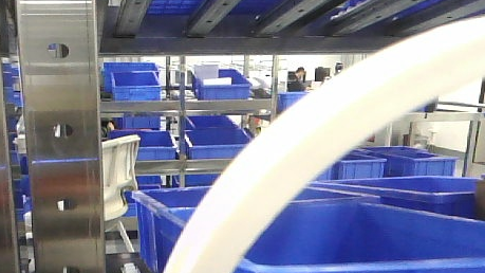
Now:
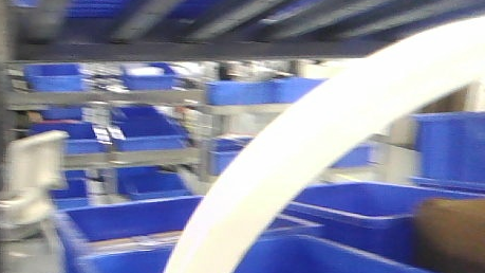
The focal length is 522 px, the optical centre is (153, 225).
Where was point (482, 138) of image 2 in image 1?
out of view
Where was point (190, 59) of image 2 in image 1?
[261, 53]
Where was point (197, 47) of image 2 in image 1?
[266, 41]
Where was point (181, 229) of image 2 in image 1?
hidden
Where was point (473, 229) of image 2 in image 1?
out of view
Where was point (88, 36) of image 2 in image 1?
[167, 32]
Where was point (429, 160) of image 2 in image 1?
out of view
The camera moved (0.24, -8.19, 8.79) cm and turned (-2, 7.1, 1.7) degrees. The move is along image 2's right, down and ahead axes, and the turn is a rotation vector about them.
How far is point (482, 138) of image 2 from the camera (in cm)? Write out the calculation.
In image 1: out of view, so can't triangulate
Estimated depth ≈ 110.6 cm
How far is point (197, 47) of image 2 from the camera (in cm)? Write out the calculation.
In image 1: (266, 41)
Lens distortion: small
Corrected for the turn = (266, 41) rotated by (2, -7.1, -1.7) degrees = (195, 22)
Disparity in y = 22 - 47 = -25 px
Pixels from centre = 22 - 225 = -203 px
Depth = (focal length * move down - pixels from centre * move ahead) / disparity = (522 * (-8.19) - (-203) * 8.79) / (-25) = (-4275.18 - (-1784.37)) / (-25) = -2490.81 / (-25) = 99.6 cm
